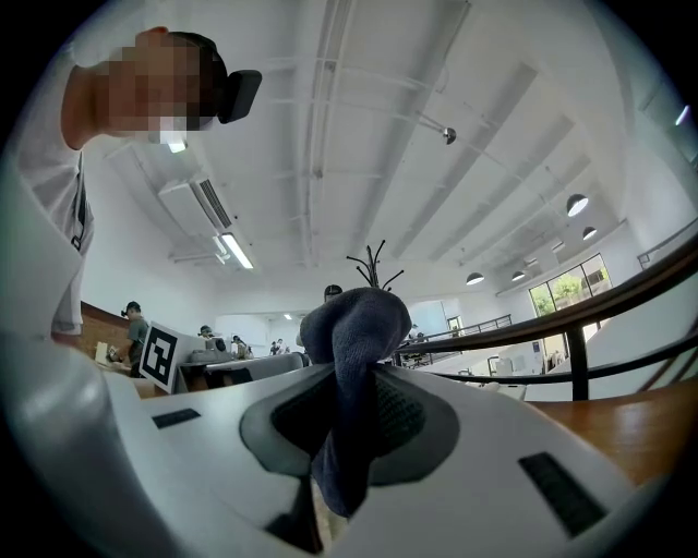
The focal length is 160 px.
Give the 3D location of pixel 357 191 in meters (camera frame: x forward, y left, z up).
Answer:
(3.629, -0.138, 2.151)

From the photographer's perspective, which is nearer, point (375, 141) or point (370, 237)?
point (375, 141)

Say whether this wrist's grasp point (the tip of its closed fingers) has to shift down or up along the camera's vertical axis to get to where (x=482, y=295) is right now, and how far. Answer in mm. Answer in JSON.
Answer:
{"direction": "down", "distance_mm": 665}

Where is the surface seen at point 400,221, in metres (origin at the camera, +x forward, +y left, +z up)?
(4.729, -1.498, 1.819)

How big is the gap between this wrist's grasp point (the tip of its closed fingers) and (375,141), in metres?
3.730

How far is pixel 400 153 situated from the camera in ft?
8.898

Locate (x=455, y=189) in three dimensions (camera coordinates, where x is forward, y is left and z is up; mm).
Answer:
(3640, -2772, 2475)

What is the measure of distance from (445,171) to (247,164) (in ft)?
14.324

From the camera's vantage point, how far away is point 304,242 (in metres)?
4.691

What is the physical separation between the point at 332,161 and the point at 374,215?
1761mm

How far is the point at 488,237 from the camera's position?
528.3 centimetres

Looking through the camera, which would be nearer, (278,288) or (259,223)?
(259,223)

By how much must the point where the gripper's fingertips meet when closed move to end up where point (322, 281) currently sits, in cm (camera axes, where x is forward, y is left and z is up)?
(583.1, 105.2, 4.8)

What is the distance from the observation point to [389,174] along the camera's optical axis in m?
3.210

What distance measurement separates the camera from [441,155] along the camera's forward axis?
112.12 inches

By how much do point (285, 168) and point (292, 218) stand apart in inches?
48.97

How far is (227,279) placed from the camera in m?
5.323

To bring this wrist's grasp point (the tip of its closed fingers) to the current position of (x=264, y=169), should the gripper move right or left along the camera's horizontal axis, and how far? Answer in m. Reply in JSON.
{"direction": "left", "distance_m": 1.713}

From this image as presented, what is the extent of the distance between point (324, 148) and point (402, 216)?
2933 millimetres

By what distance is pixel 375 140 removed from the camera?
256.0 cm

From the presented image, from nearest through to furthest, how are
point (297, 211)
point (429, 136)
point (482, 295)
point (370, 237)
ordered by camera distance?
point (429, 136), point (297, 211), point (370, 237), point (482, 295)

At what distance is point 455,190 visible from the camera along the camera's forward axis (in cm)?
368.3

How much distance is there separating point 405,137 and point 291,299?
218.92 inches

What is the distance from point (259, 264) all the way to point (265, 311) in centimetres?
168.1

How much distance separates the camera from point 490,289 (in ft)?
23.326

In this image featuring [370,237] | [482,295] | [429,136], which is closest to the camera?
[429,136]

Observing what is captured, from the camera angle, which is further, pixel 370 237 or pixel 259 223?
pixel 370 237
